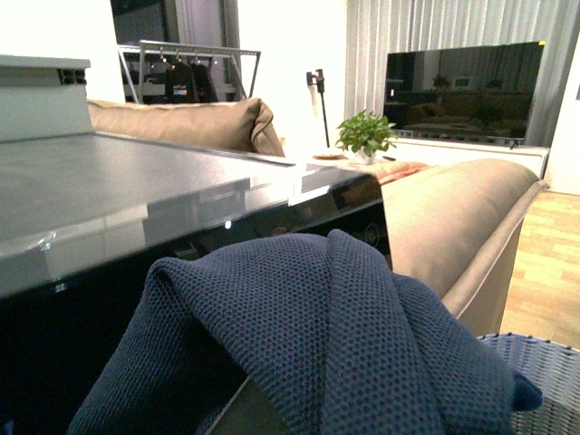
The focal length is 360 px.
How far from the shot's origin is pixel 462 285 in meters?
0.58

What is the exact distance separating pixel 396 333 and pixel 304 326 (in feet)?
0.05

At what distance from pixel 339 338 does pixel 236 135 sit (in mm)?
760

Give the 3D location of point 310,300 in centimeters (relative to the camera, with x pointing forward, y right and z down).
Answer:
(6.6, 0.4, 1.4)

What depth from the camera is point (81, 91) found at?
2.176 feet

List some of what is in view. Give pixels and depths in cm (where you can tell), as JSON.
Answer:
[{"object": "beige sofa", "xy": [462, 227], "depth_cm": 65.7}, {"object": "clothes", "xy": [344, 344]}]

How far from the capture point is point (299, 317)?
6.4 centimetres

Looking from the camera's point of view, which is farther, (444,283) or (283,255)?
(444,283)

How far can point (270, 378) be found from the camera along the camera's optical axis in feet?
0.20

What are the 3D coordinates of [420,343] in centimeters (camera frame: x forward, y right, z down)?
(6.5, 2.3, 2.2)

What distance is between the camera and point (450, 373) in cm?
6.0

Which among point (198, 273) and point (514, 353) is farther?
point (514, 353)

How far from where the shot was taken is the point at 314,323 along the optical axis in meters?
0.06

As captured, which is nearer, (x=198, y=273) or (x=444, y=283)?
(x=198, y=273)

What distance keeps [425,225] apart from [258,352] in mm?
588

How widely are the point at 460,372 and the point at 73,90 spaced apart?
772 millimetres

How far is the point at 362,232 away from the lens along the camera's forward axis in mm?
280

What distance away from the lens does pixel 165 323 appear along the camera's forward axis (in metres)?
0.07
